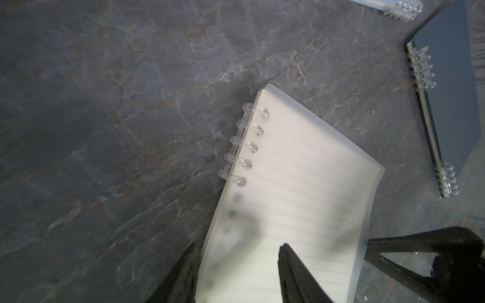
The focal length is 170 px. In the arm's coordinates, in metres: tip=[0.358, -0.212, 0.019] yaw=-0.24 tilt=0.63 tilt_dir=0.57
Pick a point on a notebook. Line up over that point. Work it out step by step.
Notebook: pixel (302, 179)
Spot straight below the gripper: (234, 241)
Offset right in the picture ≈ 0.052 m
Offset up in the picture ≈ 0.031 m
Picture right, in the arm's axes = (cos(yaw), sin(yaw)) = (cos(-0.24), sin(-0.24)) = (0.971, -0.238)
Picture up, in the arm's axes = (-sin(yaw), cos(yaw)) = (0.238, 0.971)
Move = offset right * picture right + offset up * picture up = 0.052 * (0.971, -0.238) + 0.031 * (0.238, 0.971) = (0.058, 0.018) m
Target = tip + move = (0.358, -0.212) + (0.058, 0.018) = (0.416, -0.194) m
Distance to move = sqrt(0.058^2 + 0.018^2) = 0.061 m
Lined up already (within 0.02 m)? 0.061 >= 0.02, so no
